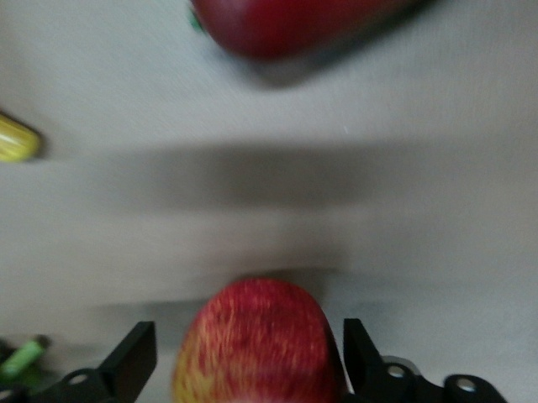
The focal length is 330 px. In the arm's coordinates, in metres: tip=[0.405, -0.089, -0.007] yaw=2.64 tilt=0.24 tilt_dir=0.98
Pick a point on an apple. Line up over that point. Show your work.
Apple: at (258, 344)
Where the gripper would land: (251, 323)
Offset right in the picture ≈ 0.007 m
Offset up in the picture ≈ 0.030 m, ignoring height (the point only appears below the landing spot because of the viewpoint)
Picture right, in the arm's axes = (cos(yaw), sin(yaw)) = (cos(2.64), sin(2.64)) = (-0.877, 0.481)
Picture up, in the arm's axes = (-sin(yaw), cos(yaw)) = (-0.481, -0.877)
Move = offset right × picture right + offset up × picture up = 0.007 × (-0.877, 0.481) + 0.030 × (-0.481, -0.877) = (-0.021, -0.023) m
New position = tip + move = (0.405, -0.089) + (-0.021, -0.023) = (0.384, -0.112) m
Distance to move = √((-0.021)² + (-0.023)²) = 0.031 m
Lined up to begin with (within 0.02 m)? 0.031 ≥ 0.02, so no
